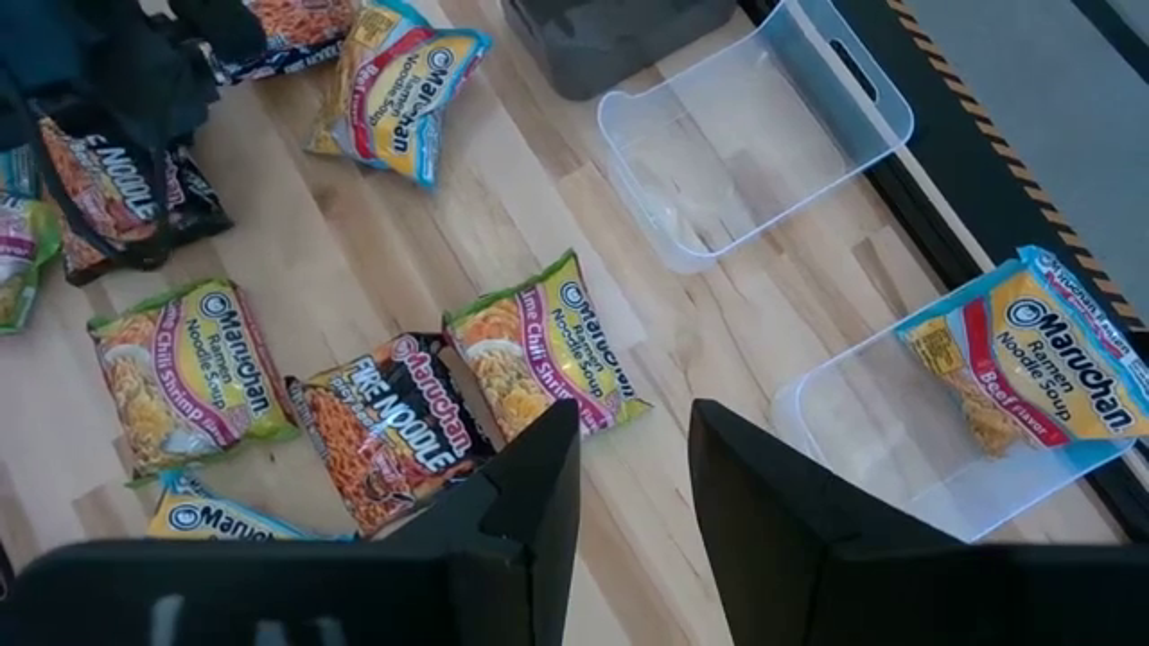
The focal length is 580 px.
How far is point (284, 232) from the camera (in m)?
0.470
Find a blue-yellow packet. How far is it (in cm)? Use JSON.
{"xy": [201, 517], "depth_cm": 40.0}
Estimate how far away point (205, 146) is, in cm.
48.1
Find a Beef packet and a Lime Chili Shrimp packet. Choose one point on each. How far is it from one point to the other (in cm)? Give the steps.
Beef packet: at (388, 424), depth ≈ 39.7 cm
Lime Chili Shrimp packet: at (1015, 340), depth ≈ 38.1 cm
Difference across the image ≈ 42.2 cm
Depth difference = 39.7 − 38.1 = 1.6 cm
Straight-line distance = √(difference across the image² + depth difference²) = √(42.2² + 1.6²) = 42.2 cm
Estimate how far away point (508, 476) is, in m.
0.073
